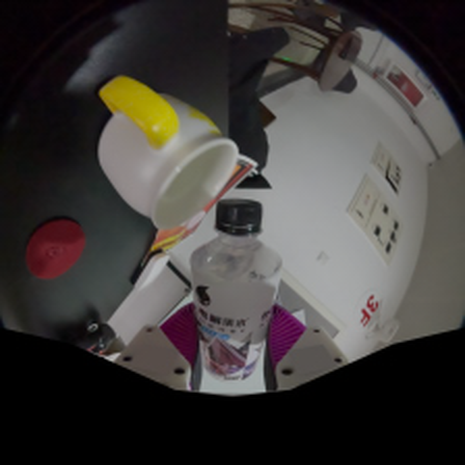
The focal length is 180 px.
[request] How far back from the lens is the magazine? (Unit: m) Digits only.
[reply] 0.385
